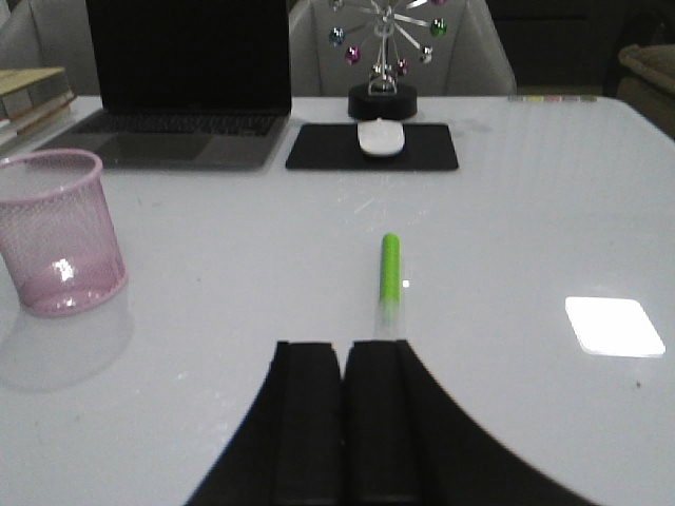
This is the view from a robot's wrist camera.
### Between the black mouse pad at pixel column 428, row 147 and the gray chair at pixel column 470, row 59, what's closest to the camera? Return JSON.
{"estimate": "black mouse pad"}

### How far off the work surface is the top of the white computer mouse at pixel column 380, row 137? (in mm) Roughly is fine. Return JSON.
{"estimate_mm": 27}

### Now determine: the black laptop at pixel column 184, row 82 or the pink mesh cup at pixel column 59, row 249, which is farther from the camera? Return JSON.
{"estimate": "black laptop"}

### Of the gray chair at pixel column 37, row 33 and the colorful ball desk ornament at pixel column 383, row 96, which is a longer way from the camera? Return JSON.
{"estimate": "gray chair"}

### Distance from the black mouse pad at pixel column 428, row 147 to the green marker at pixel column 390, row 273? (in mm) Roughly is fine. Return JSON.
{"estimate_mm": 306}

